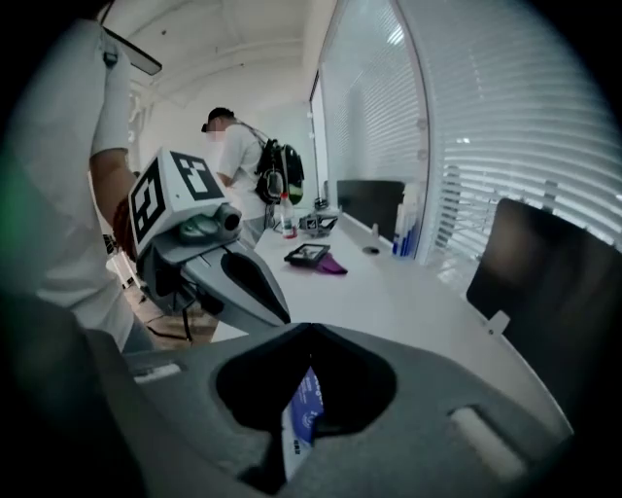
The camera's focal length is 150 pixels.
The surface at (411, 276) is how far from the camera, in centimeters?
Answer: Maybe 38.0 cm.
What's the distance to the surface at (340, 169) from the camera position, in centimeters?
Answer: Roughly 112.0 cm from the viewpoint.
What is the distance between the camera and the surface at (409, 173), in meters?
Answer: Estimated at 0.431 m.
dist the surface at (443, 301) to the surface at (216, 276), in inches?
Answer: I get 17.8 in.
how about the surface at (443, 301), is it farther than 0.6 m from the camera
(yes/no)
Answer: no
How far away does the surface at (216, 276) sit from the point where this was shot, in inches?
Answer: About 4.4 in.
